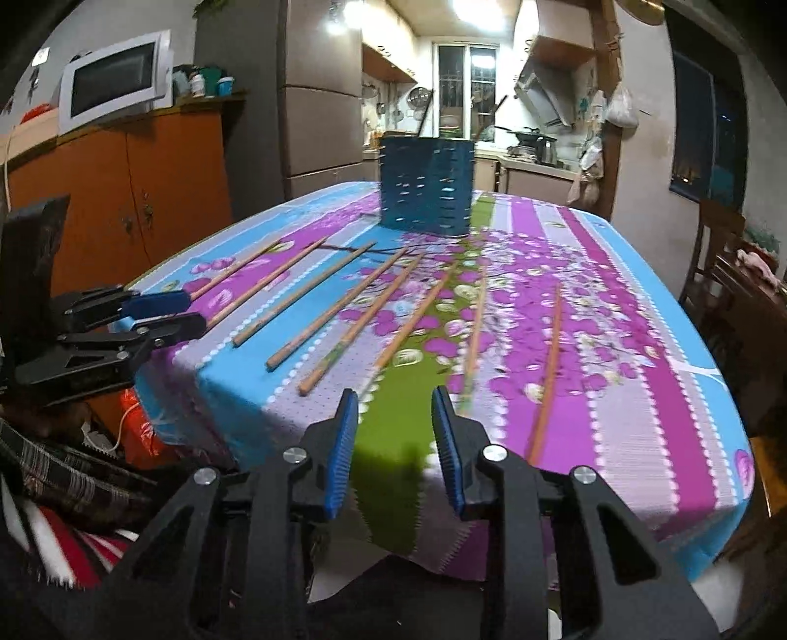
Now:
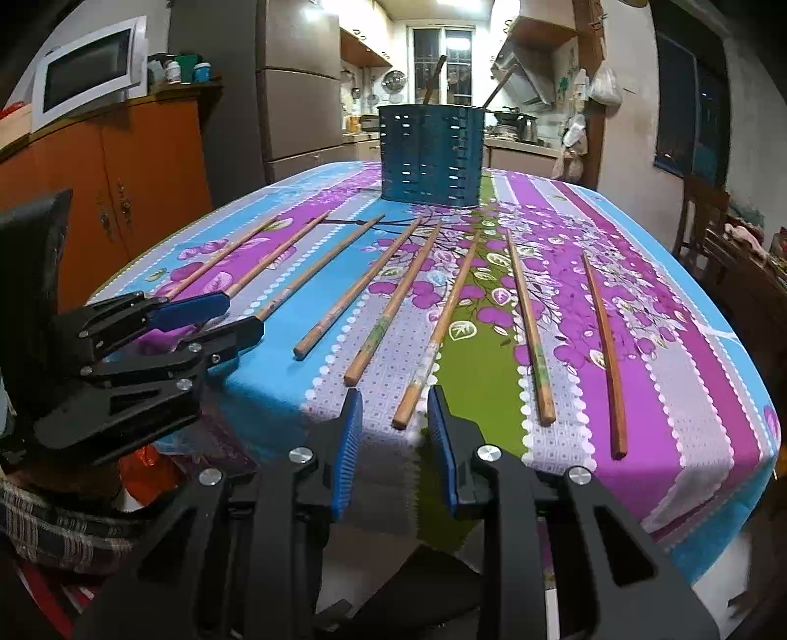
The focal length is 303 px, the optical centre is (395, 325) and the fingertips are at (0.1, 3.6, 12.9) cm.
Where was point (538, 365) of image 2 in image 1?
[465, 394]
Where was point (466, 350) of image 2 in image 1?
[404, 375]
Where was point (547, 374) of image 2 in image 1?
[471, 403]
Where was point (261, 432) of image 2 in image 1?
[235, 427]
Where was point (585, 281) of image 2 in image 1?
[550, 315]
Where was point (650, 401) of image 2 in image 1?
[580, 439]
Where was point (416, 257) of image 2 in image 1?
[389, 287]
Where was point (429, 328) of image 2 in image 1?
[378, 353]
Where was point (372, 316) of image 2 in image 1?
[334, 339]
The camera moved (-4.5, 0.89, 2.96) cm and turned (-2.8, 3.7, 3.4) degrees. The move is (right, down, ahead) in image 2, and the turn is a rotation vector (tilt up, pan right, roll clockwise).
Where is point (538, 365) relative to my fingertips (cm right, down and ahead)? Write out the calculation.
Match in image 1: (465, 394)
Lens distortion: too large to triangulate
Depth by eye: about 14.8 cm
Right of the camera: about 7.7 cm
Down from the camera: about 2.1 cm
Offset = (right, down, depth) - fingertips = (7.7, 2.1, 14.8) - (0.1, 3.6, 12.9) = (7.6, -1.5, 1.9) cm
Would the fingertips close on that exact spot? no
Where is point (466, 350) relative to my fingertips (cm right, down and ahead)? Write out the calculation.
Match in image 1: (404, 375)
Lens distortion: small
Without the rotation = (404, 375) rotated by (2.8, -3.7, -3.4) degrees = (387, 360)
Disparity in x = 387 - 466 = -79 px
Pixels from centre = 387 - 395 = -8 px
Depth = (focal length * move right - pixels from centre * move ahead) / disparity = (303 * (-4.5) - (-8) * 2.96) / (-79) = (-1363.5 - (-23.68)) / (-79) = -1339.82 / (-79) = 17.0 cm
Right of the camera = (x - centre x) * depth / focal length = (466 - 395) * 17.0 / 303 = 4.0 cm
Down from the camera = (y - centre y) * depth / focal length = (350 - 325) * 17.0 / 303 = 1.4 cm
Offset = (right, down, depth) - fingertips = (4.0, 1.4, 17.0) - (0.1, 3.6, 12.9) = (3.9, -2.2, 4.1) cm
Would the fingertips close on that exact spot? no
